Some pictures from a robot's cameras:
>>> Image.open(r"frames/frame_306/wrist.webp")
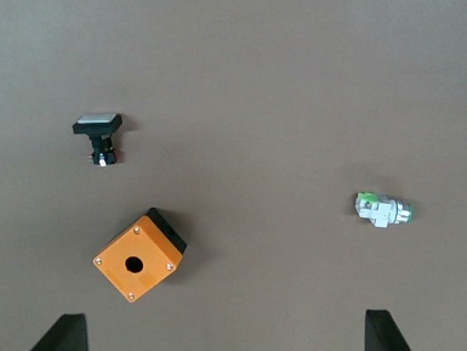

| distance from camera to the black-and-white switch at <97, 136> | 56.9 cm |
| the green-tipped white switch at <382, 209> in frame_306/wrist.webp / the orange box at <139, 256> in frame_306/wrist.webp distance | 29.1 cm |
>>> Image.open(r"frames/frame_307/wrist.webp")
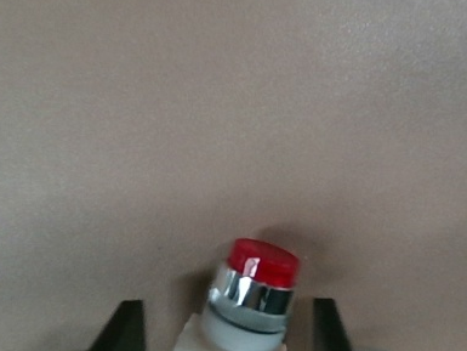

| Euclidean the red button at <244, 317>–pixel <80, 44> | 10.8 cm |
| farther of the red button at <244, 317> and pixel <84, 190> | pixel <84, 190> |
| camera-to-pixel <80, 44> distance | 16.6 cm |
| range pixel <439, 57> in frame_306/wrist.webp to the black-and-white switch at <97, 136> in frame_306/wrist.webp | 41.1 cm |
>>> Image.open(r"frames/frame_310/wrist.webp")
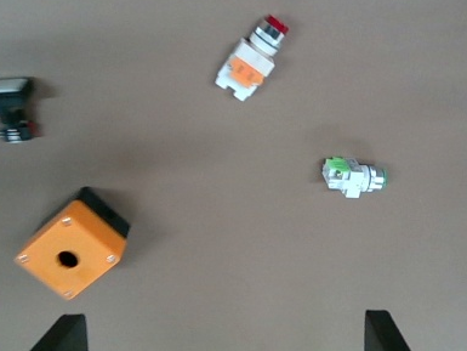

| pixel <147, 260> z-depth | 55.9 cm |
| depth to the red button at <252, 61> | 43.2 cm |
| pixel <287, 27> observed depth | 44.0 cm |
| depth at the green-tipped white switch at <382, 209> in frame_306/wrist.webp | 54.6 cm |
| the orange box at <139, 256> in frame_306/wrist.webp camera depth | 56.3 cm |
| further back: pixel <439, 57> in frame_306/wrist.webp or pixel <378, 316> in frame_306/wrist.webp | pixel <439, 57> in frame_306/wrist.webp |
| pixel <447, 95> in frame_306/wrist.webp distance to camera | 53.0 cm |
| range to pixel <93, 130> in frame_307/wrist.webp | 16.8 cm |
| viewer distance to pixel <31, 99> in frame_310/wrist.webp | 47.1 cm |
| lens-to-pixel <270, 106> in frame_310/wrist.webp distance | 47.7 cm |
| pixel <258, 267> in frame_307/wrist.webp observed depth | 14.9 cm |
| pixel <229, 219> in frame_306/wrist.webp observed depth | 60.6 cm |
